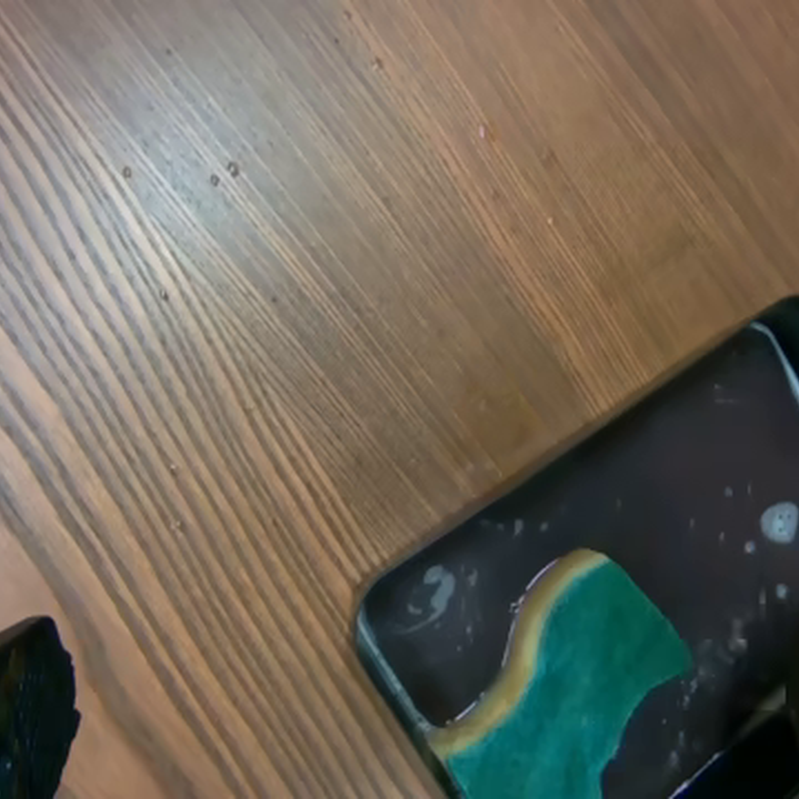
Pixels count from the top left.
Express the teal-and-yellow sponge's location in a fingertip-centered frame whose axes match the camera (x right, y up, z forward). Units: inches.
(2.5, -3.1, 8.4)
